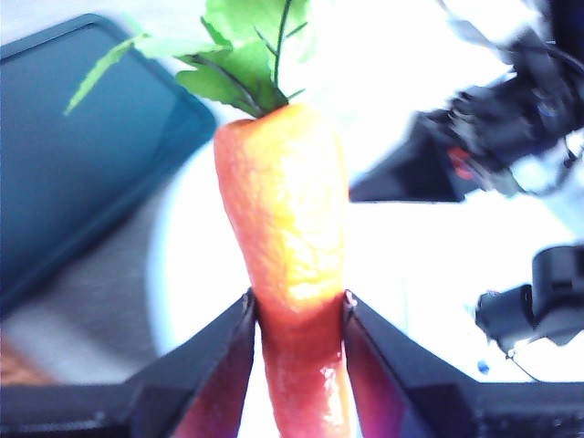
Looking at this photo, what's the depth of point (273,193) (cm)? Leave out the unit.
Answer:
10.7
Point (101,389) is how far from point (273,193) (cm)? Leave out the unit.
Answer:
5.8
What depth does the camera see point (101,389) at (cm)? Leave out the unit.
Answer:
6.8
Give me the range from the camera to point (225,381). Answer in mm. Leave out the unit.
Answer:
94
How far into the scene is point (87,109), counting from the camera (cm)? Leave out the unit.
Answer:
34.8
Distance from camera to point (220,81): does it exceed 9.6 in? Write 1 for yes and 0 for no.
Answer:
0
